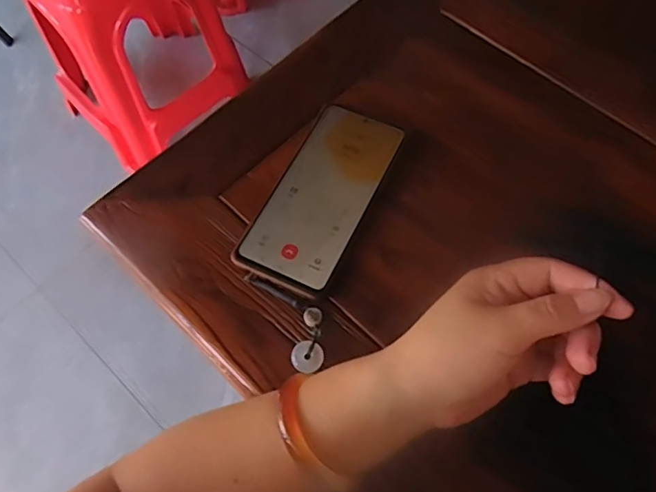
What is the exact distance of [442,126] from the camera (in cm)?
43.6

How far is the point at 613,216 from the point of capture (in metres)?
0.401

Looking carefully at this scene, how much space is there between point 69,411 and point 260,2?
1.135 m

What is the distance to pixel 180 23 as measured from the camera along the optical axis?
1.434 metres

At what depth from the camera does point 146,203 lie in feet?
1.366

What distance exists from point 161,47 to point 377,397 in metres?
1.425

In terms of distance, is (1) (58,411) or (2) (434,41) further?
(1) (58,411)

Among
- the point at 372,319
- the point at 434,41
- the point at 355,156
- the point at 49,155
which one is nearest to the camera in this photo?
the point at 372,319

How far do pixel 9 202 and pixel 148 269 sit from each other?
1.155 m

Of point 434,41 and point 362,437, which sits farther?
point 434,41

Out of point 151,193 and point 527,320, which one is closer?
point 527,320

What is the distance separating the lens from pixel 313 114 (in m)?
0.442

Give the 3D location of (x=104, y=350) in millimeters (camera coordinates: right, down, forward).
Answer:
(-467, 218, 1100)

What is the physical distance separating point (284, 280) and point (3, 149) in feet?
4.300

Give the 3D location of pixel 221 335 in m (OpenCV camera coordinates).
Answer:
(-0.075, 0.063, 0.372)

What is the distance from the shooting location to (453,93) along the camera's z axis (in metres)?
0.456

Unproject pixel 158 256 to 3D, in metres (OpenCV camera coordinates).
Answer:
(-0.126, 0.008, 0.392)

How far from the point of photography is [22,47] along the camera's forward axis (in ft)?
4.862

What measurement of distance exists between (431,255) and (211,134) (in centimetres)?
20.3

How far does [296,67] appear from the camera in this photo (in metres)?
0.459

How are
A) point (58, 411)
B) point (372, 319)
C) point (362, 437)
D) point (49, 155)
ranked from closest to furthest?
1. point (362, 437)
2. point (372, 319)
3. point (58, 411)
4. point (49, 155)

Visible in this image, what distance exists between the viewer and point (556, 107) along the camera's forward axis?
432 mm

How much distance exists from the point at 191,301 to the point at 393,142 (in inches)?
7.81
